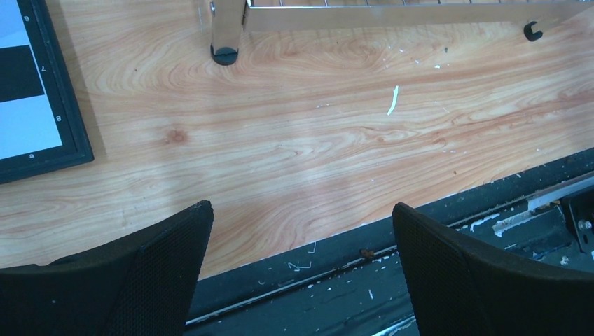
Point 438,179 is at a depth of 31.2 cm.
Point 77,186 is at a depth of 21.9 cm.
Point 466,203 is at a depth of 32.6 cm.
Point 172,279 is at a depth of 10.6 cm.
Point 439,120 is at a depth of 32.0 cm.
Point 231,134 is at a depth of 25.5 cm.
